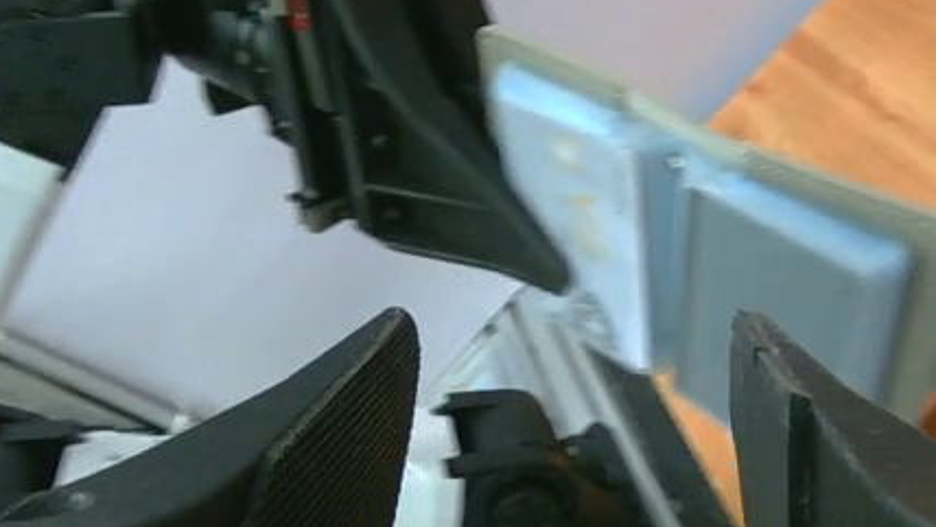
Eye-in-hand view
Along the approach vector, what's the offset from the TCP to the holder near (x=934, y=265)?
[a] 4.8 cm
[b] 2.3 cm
[a] 4.8 cm
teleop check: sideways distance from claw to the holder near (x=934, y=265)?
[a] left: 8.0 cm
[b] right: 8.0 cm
[b] right: 8.0 cm
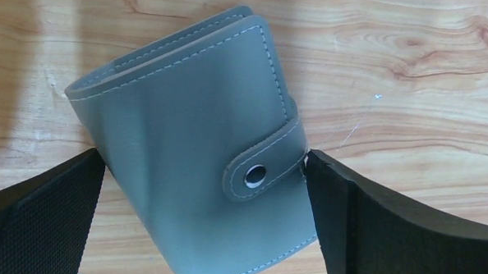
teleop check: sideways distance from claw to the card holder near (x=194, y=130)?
left: 0.3 cm
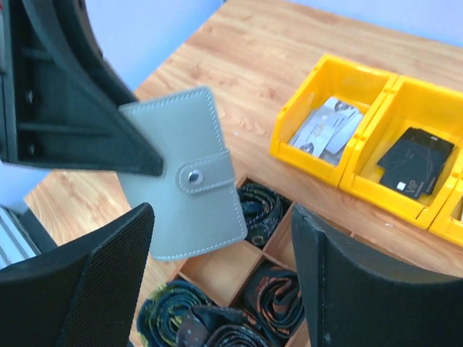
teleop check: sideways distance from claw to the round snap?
left: 1.9 cm
